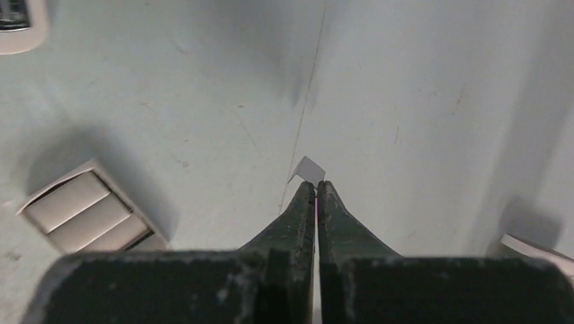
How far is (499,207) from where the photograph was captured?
0.289m

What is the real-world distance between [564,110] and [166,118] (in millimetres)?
318

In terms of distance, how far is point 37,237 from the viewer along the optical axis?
15.8cm

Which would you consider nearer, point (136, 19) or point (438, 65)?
point (136, 19)

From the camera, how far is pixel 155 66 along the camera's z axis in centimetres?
15.7

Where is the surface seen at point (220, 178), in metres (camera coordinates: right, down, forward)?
(-0.032, 0.008, 0.183)

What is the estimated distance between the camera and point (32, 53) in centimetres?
13.9

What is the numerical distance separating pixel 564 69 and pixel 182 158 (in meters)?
0.302

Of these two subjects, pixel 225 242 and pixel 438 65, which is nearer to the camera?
pixel 225 242

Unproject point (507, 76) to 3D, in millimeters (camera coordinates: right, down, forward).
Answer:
(160, -62, 251)

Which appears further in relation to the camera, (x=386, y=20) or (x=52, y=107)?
(x=386, y=20)

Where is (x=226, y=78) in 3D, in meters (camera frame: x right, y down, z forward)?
(-0.027, -0.038, 0.171)

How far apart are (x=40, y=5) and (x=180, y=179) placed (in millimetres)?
84

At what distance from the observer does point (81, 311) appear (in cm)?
3.4

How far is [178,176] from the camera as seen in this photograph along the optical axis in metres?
0.175

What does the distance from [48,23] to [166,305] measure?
145 millimetres

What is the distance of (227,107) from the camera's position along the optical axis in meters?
0.174

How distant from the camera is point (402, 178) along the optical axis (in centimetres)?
23.4

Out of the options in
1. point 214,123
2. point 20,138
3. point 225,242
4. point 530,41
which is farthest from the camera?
point 530,41

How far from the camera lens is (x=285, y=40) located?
17.6 centimetres

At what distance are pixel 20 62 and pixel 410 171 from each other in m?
0.206

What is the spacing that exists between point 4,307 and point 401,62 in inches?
8.72

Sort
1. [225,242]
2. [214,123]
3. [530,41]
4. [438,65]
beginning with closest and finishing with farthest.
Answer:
[214,123] < [225,242] < [438,65] < [530,41]
